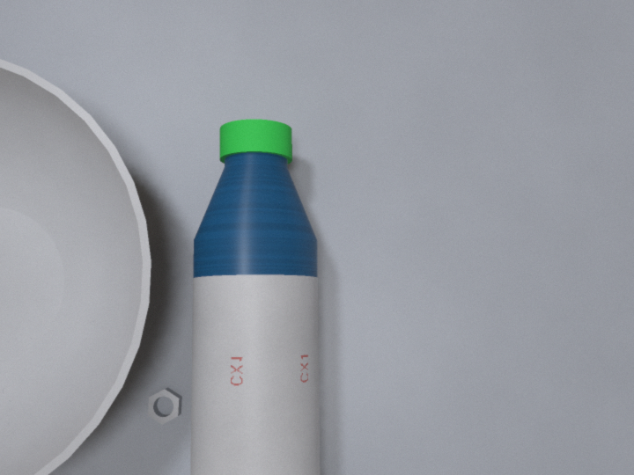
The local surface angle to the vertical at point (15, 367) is 80°.
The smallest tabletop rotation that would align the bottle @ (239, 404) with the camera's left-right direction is 89°.
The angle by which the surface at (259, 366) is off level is 9°.
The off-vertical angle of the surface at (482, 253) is 90°.
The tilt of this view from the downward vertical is 7°.
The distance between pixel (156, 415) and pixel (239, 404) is 6 centimetres.
